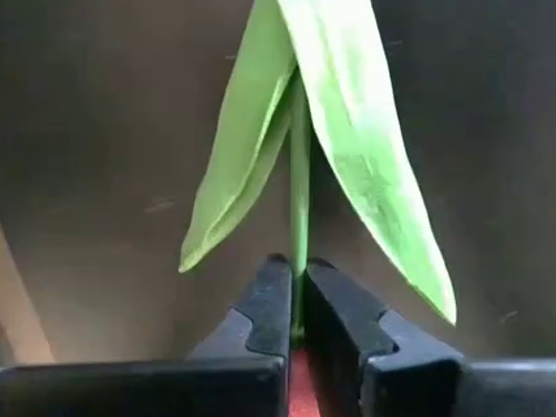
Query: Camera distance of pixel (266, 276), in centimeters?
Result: 8.9cm
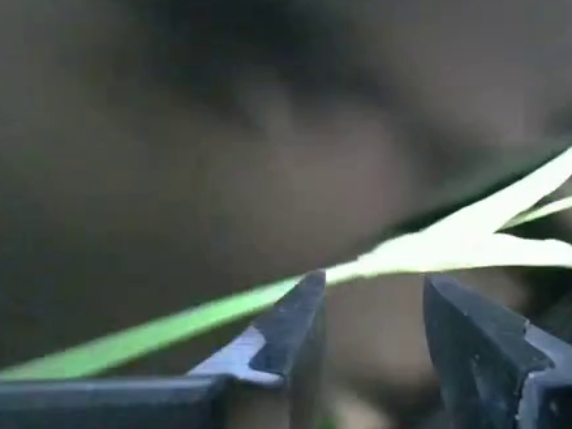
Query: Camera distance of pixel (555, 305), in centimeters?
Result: 21.6cm
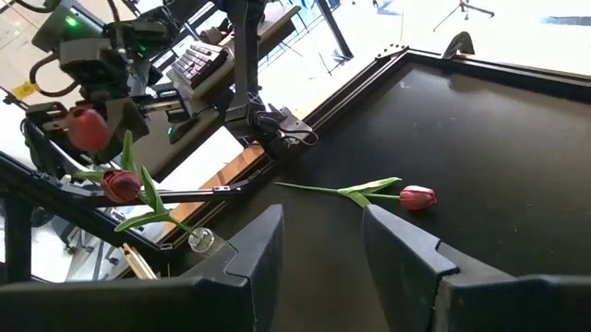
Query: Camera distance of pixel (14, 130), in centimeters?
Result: 245.0cm
